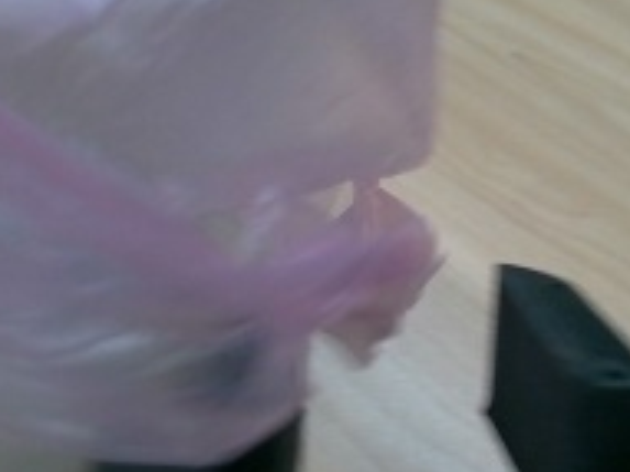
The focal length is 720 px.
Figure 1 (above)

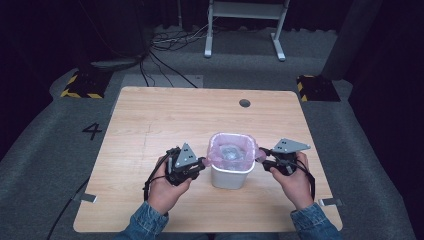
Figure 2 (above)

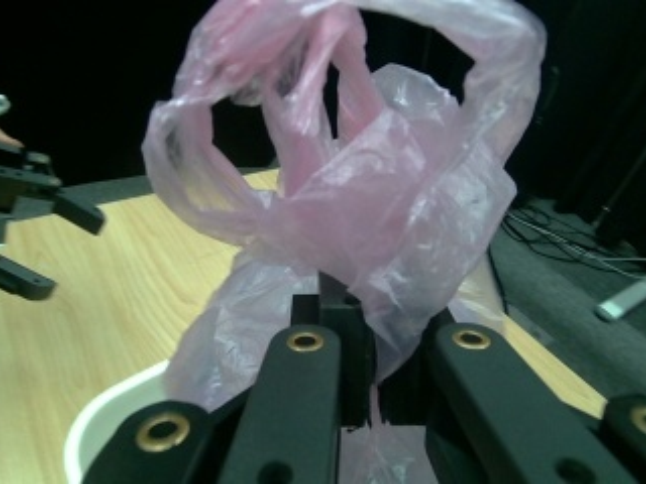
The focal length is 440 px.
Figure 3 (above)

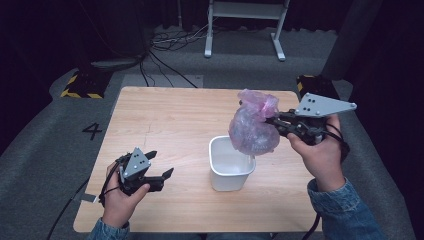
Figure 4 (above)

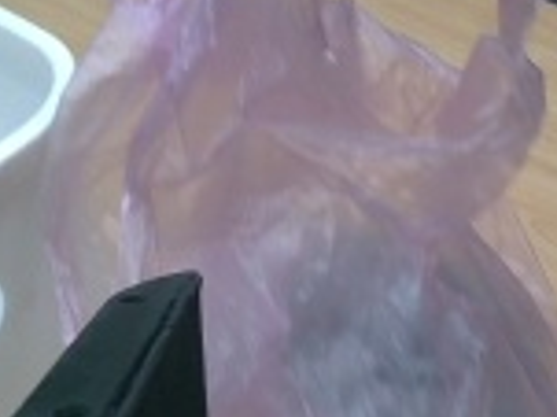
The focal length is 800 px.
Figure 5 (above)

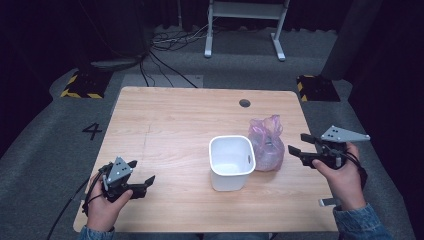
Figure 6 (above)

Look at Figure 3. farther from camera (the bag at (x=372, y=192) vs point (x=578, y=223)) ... point (x=578, y=223)
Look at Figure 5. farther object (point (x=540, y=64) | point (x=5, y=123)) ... point (x=540, y=64)
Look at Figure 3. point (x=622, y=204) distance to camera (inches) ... 73
